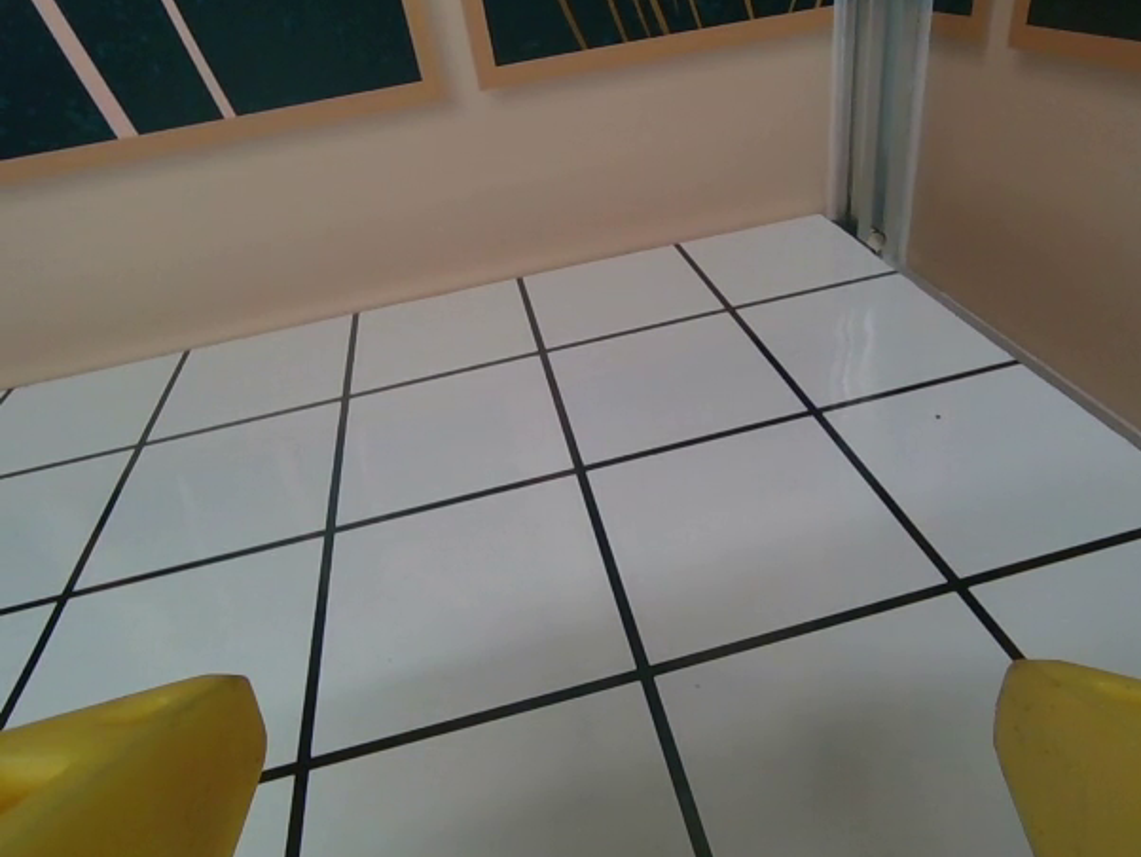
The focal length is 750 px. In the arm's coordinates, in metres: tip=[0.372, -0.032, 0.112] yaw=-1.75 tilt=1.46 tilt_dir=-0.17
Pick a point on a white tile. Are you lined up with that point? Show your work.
White tile: pixel (558, 793)
Going straight down, the gripper lands: below the picture
Error right in the picture ≈ -0.029 m
Error up in the picture ≈ 0.052 m
Picture right, in the arm's axes = (cos(yaw), sin(yaw)) = (cos(-1.75), sin(-1.75)) = (-0.178, -0.984)
Picture up, in the arm's axes = (-sin(yaw), cos(yaw)) = (0.984, -0.178)
Move = error right * picture right + error up * picture up = -0.029 * (-0.178, -0.984) + 0.052 * (0.984, -0.178) = (0.056, 0.019) m
Target = tip + move = (0.372, -0.032) + (0.056, 0.019) = (0.428, -0.013) m
Length of the move = sqrt(0.056^2 + 0.019^2) = 0.059 m
Lined up (within 0.02 m)? 0.059 >= 0.02, so no
